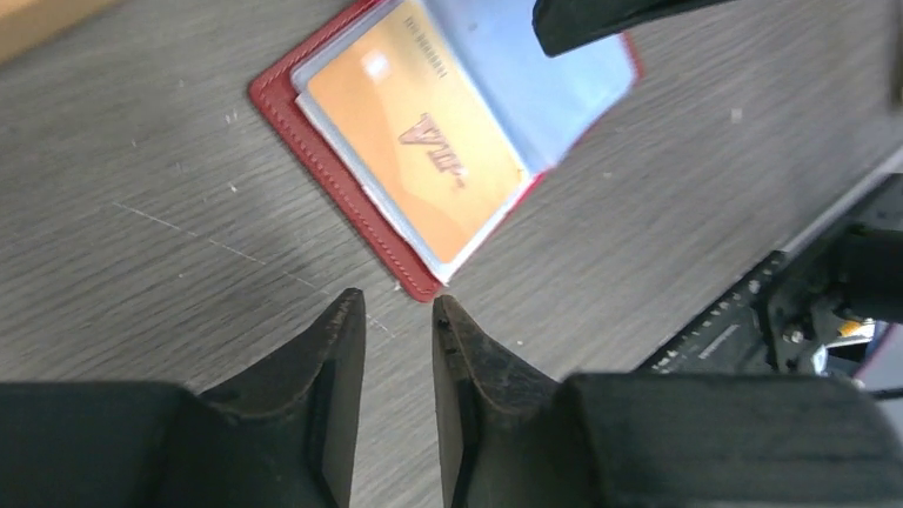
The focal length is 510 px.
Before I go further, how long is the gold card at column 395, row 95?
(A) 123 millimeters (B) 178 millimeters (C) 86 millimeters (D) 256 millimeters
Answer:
C
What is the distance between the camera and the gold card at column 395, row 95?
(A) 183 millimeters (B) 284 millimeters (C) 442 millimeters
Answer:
A
